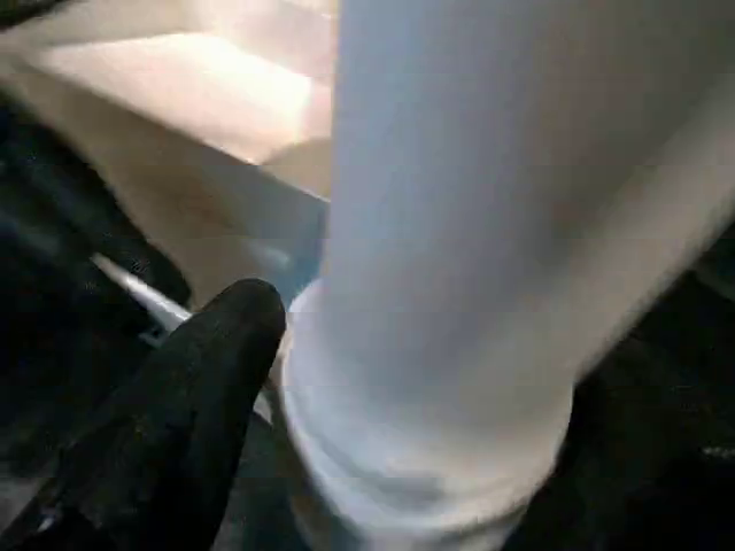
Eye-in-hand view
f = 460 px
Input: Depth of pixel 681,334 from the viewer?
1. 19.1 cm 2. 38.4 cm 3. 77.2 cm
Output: 1
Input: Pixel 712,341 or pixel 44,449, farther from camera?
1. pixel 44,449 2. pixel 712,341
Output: 2
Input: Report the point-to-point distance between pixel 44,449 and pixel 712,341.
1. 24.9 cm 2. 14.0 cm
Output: 1
